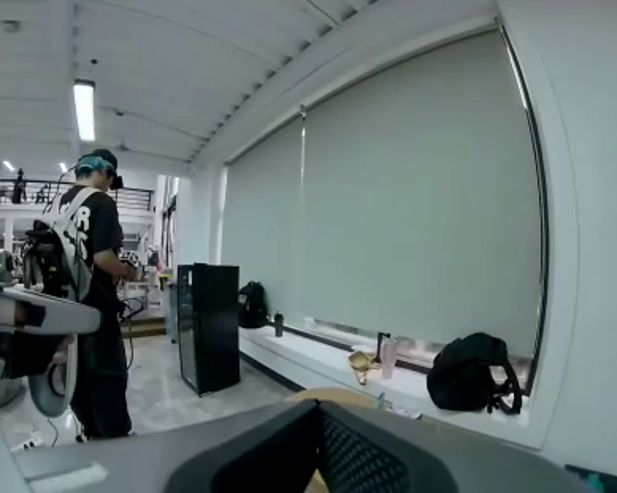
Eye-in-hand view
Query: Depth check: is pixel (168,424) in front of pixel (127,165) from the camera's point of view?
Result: yep
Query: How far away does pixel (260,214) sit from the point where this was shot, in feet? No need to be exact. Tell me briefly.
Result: I'd say 9 ft.
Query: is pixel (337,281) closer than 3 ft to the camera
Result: nope
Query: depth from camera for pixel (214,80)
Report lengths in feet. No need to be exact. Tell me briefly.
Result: Roughly 7 ft from the viewpoint.
